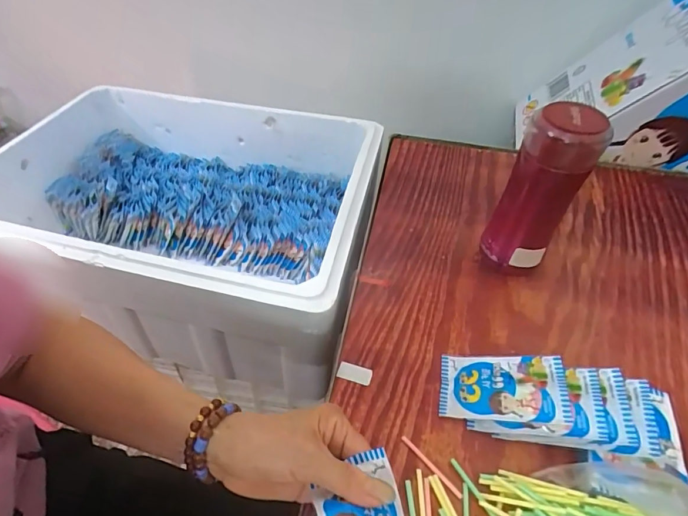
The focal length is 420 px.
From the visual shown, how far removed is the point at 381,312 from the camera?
1.506 ft

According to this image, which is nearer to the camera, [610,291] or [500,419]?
[500,419]

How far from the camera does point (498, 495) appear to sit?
0.34 meters

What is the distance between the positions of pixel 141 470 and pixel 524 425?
1.288 ft

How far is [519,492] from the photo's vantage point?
0.34 metres

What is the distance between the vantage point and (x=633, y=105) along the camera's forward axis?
61.9 centimetres

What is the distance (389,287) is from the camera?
484 millimetres

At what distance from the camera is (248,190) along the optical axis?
2.475 feet

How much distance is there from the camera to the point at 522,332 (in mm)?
447

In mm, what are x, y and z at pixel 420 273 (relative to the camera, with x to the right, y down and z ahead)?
(88, 18, 498)

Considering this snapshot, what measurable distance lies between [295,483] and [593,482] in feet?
0.76

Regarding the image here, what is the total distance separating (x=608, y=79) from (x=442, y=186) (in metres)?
0.32

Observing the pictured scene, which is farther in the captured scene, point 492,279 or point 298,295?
point 492,279

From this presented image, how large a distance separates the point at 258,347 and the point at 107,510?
22.4 cm

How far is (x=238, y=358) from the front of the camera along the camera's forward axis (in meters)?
0.55

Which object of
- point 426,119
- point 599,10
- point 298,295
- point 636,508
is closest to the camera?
point 636,508

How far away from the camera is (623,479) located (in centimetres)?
33.0

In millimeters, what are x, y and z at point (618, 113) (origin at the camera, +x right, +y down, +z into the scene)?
(392, -208, 629)

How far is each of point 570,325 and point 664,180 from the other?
344 mm

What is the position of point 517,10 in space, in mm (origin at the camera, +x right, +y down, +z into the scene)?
(204, -294, 513)

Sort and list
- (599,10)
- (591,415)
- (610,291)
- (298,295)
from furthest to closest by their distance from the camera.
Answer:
1. (599,10)
2. (610,291)
3. (298,295)
4. (591,415)

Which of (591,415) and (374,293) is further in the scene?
(374,293)

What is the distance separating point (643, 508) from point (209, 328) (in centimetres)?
44.0
